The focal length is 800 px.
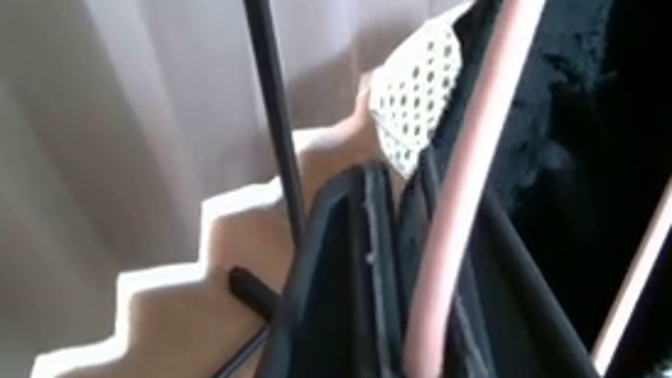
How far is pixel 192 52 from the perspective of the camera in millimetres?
1158

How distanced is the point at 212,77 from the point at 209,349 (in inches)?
17.62

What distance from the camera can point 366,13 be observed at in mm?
1431

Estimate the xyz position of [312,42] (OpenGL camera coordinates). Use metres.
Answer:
(-0.037, 0.243, -1.356)

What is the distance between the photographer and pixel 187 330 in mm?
1347

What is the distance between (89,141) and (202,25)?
0.226 m

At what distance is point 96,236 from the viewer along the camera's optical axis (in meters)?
1.218

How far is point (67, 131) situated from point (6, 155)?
0.092 metres

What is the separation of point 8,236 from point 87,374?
346 millimetres

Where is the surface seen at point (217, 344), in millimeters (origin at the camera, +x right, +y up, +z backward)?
(-196, -260, -1325)

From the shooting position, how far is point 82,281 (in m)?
1.224

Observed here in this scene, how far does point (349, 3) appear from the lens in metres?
1.371

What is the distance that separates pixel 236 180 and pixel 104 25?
1.575 ft

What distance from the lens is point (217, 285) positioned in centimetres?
139.9

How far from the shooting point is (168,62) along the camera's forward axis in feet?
3.734

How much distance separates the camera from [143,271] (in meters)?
1.358

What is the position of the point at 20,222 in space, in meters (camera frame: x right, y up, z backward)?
(-0.418, -0.045, -1.067)
